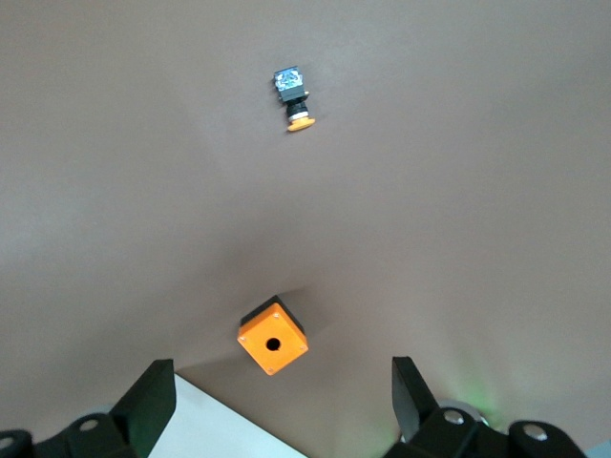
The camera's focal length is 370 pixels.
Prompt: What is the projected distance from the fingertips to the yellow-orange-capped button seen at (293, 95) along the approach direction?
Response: 0.353 metres

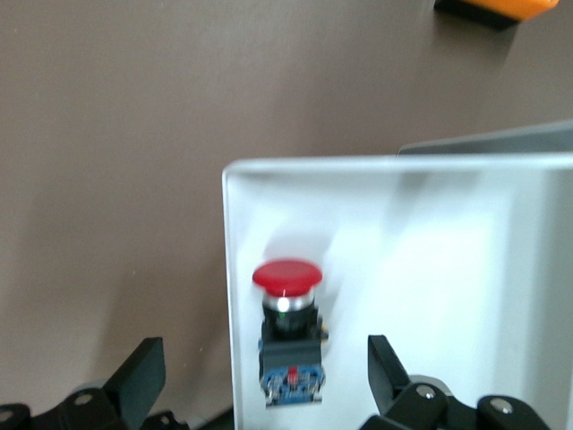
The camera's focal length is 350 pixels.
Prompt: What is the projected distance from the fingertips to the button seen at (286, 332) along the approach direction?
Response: 0.026 metres

